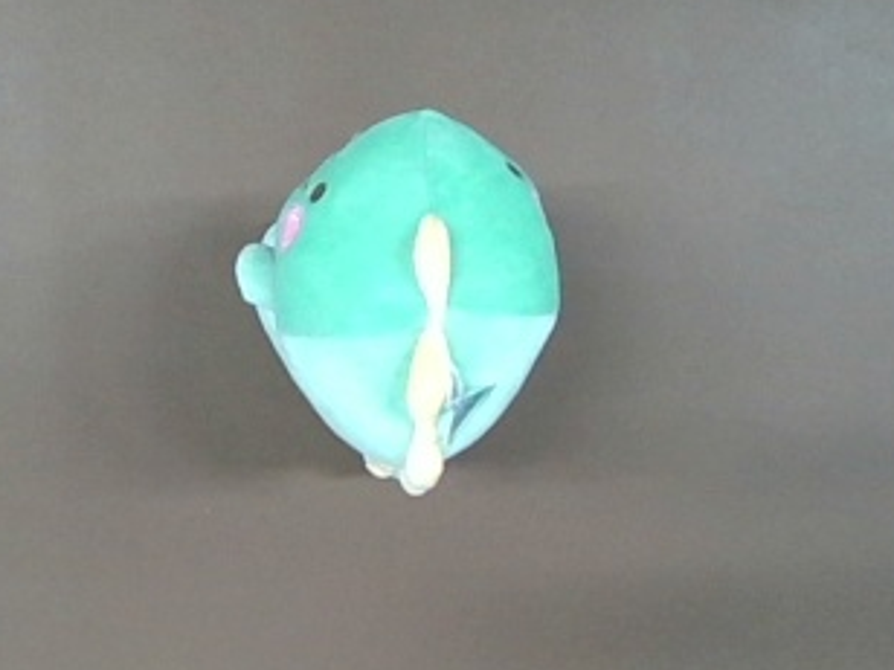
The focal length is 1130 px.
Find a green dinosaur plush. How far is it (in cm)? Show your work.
Pixel: (404, 291)
Edges: (305, 399), (527, 177)
Size in the image = √((527 − 305)² + (399 − 177)²) = 314 px
True size ≈ 11.1 cm
Distance from the camera = focal length × true size / size in the image = 1130 × 11.1 / 314 = 39.9 cm
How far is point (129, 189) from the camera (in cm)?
54.4
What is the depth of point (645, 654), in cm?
57.6
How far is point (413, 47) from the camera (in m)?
0.53
